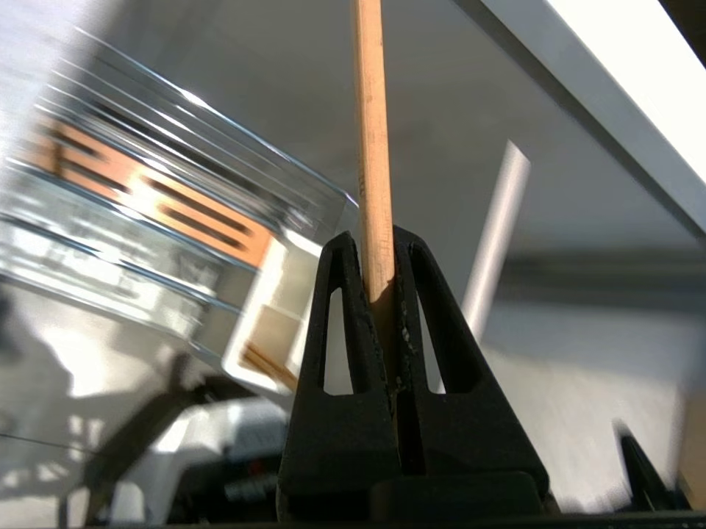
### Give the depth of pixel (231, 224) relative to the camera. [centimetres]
46.1

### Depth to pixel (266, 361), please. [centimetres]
47.7

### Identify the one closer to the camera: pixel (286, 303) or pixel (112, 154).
pixel (112, 154)

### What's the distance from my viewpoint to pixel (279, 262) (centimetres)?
48.4

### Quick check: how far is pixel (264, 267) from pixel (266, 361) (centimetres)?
9.6

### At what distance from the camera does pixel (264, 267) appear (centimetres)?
47.7

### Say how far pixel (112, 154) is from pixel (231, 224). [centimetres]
11.9

